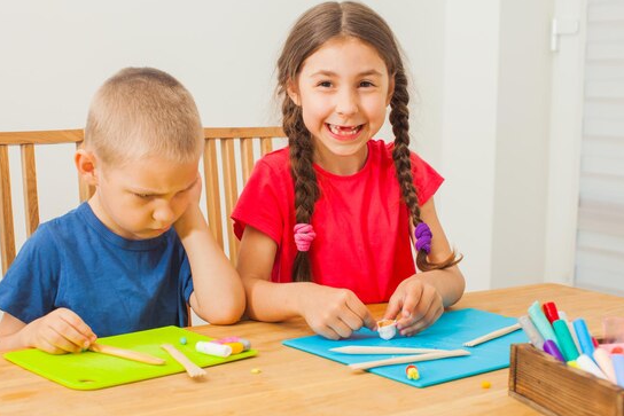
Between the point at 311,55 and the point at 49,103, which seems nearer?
the point at 311,55

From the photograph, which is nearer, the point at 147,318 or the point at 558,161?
the point at 147,318

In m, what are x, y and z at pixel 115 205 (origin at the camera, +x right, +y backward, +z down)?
(-0.28, -1.25, 0.00)

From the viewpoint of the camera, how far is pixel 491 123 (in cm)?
312

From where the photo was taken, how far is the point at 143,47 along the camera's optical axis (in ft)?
8.37

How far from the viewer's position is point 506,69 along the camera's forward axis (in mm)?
3088

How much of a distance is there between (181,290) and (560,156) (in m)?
2.16

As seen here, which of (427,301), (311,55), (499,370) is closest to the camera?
(499,370)

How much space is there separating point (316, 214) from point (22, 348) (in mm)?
594

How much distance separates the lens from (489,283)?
318 centimetres

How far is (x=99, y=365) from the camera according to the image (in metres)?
1.02

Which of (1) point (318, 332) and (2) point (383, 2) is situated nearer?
(1) point (318, 332)

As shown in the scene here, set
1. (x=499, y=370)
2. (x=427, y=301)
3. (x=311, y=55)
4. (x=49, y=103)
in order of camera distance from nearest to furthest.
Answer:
(x=499, y=370)
(x=427, y=301)
(x=311, y=55)
(x=49, y=103)

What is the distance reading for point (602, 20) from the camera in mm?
3011

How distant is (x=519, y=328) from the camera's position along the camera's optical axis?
1233mm

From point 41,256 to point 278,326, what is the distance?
1.19ft

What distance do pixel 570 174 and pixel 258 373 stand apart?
2432 millimetres

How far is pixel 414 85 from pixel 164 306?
1.99m

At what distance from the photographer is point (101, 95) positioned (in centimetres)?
128

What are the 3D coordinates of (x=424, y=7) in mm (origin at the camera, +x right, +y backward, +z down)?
(411, -3215, -730)

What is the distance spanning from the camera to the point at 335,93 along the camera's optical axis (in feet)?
4.78

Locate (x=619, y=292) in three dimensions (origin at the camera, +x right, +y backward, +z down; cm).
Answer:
(105, -304, 29)

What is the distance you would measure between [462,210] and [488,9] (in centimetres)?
73
